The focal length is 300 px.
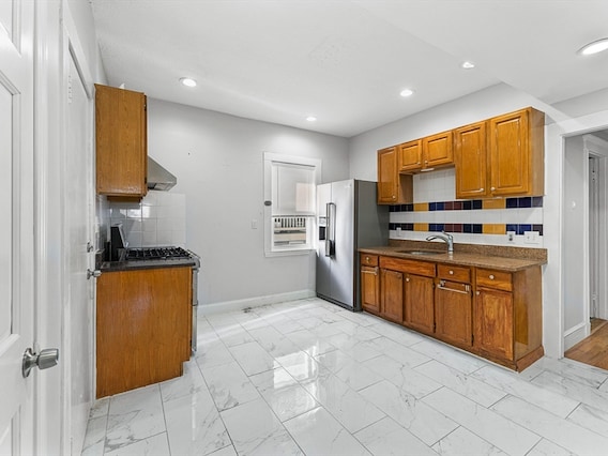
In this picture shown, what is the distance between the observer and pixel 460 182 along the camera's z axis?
3.23 m

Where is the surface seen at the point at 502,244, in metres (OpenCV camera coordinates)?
(2.10, 0.17, 3.11)

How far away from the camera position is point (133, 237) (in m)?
3.62

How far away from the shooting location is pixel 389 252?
3731mm

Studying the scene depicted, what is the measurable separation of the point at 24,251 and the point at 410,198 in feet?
13.2

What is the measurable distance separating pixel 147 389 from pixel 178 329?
47 cm

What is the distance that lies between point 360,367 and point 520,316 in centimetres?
146

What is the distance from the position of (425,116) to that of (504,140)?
1304 mm

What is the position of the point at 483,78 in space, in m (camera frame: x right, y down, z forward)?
(1.82, -1.51, 2.99)

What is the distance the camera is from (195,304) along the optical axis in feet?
9.64

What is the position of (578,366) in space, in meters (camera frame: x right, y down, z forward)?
(2.42, 1.22, 2.56)

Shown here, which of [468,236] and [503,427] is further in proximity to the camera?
[468,236]

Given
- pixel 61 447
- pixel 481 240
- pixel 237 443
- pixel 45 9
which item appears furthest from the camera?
pixel 481 240

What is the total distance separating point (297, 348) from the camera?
9.94 ft

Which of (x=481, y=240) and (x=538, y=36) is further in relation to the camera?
(x=481, y=240)

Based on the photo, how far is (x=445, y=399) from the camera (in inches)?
83.8

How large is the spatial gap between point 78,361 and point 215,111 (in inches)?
132

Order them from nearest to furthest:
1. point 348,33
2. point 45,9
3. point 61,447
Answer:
point 45,9 < point 61,447 < point 348,33

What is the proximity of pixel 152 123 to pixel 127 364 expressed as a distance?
9.05 feet

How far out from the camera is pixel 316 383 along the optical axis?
2389 mm

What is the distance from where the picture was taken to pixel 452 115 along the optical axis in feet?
11.7

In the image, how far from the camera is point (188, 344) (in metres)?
2.57

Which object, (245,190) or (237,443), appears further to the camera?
(245,190)
